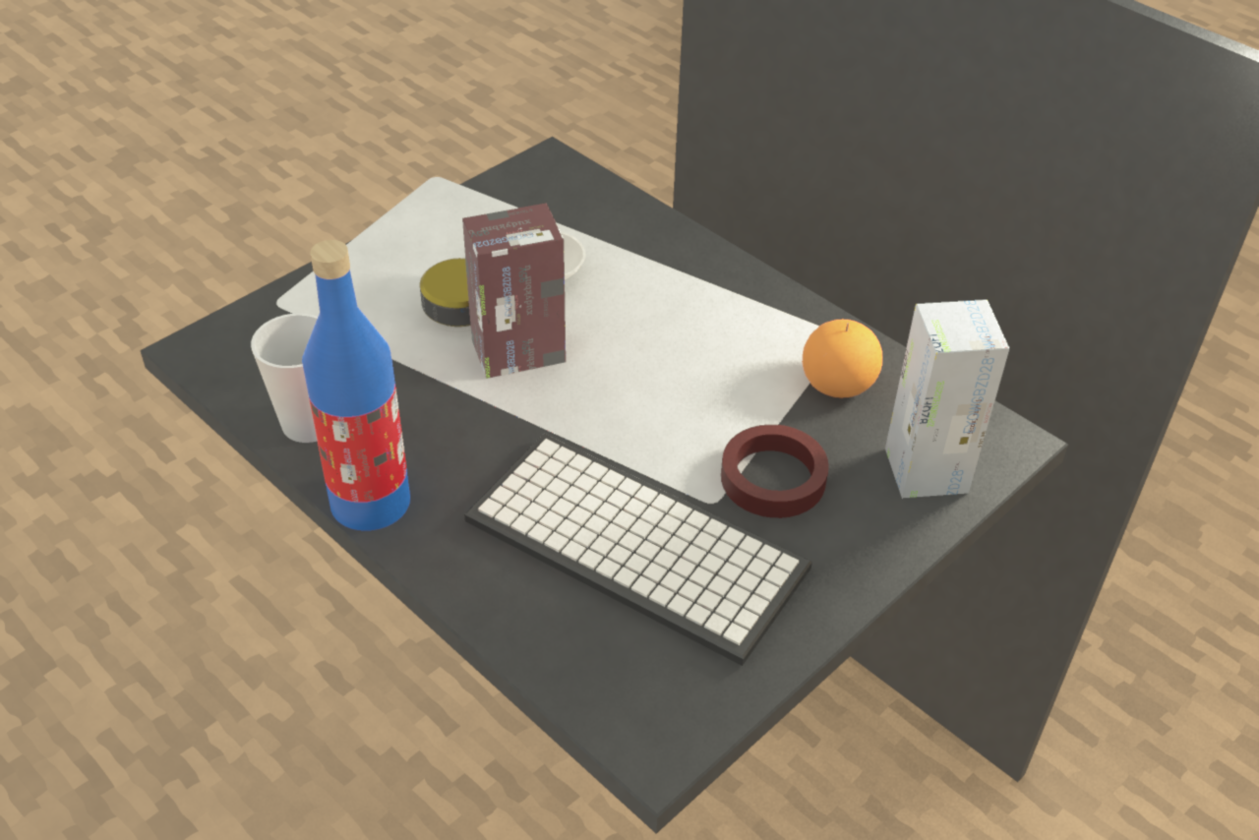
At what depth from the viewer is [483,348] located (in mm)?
1436

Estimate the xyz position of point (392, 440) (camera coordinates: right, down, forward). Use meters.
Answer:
(-0.213, 0.018, 1.255)

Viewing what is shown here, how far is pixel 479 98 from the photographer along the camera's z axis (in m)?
3.576

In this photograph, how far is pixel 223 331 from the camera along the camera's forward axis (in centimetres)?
150.8

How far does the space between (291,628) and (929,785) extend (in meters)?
1.086

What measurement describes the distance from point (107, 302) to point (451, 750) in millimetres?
1370

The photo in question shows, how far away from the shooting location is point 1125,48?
1.427m

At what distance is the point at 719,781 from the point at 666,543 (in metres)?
1.006

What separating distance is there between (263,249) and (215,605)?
1.004 meters

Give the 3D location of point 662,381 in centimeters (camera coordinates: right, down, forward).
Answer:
(3.5, -4.1, 146.5)

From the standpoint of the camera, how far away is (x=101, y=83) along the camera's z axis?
3.594 metres

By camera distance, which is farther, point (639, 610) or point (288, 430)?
point (288, 430)

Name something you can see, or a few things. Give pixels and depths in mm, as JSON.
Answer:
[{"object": "box", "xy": [515, 289], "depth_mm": 1391}, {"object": "bottle", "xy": [353, 401], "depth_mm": 1194}]

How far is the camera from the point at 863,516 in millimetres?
1335

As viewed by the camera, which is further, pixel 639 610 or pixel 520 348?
pixel 520 348

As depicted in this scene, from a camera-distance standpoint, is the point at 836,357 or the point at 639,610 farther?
the point at 836,357

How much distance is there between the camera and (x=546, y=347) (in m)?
1.458

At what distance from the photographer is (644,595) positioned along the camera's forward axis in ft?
4.077
